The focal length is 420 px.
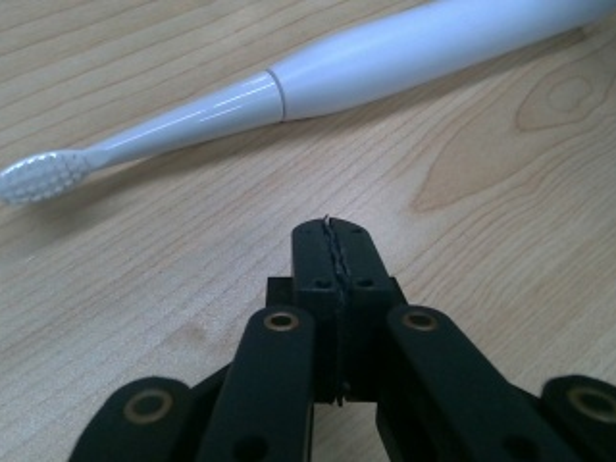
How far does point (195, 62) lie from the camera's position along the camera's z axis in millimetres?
145

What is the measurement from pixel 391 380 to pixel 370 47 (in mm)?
103

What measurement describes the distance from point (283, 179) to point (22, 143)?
0.08 meters

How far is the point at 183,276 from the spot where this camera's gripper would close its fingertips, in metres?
0.04

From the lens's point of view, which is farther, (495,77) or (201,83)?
(495,77)

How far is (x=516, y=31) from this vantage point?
151mm

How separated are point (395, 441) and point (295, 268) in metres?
0.04

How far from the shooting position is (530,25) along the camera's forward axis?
0.503ft

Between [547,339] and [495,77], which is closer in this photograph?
[547,339]

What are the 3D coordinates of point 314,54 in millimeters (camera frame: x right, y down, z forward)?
(2, -54, 127)

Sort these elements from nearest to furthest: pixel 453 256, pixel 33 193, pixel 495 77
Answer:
pixel 33 193
pixel 453 256
pixel 495 77

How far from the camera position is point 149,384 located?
5.9 cm

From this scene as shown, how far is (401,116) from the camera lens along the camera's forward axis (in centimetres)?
14.9

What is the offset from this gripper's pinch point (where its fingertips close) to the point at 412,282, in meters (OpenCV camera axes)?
(0.028, 0.007, 0.011)

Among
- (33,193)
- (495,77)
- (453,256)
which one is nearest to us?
(33,193)

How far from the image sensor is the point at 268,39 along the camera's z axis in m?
0.15

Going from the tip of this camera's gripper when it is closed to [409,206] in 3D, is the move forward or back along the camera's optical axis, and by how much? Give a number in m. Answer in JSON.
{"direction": "forward", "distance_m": 0.021}

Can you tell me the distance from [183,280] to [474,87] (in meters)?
0.13

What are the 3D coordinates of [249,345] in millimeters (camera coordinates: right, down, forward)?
(-9, 18, 66)

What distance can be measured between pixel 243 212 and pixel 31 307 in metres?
0.06

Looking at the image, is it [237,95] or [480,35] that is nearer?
[237,95]

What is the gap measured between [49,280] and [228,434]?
0.09 meters

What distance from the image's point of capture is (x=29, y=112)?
0.415 feet

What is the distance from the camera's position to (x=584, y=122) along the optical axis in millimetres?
162

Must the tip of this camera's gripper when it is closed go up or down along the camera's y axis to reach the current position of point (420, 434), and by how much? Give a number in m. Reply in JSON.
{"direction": "down", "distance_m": 0.023}

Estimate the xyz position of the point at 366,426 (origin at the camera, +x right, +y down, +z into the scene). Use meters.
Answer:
(0.015, 0.050, 0.107)

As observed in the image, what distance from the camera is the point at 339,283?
0.08 meters
